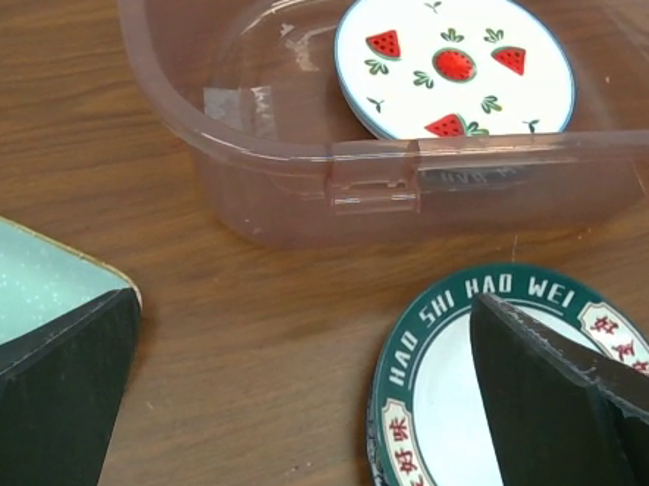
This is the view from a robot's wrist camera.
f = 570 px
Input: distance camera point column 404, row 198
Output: 0.275 metres
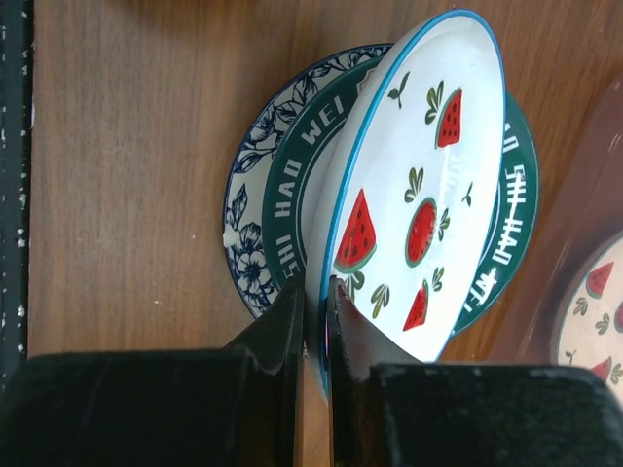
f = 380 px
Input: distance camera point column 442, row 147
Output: 0.209 metres
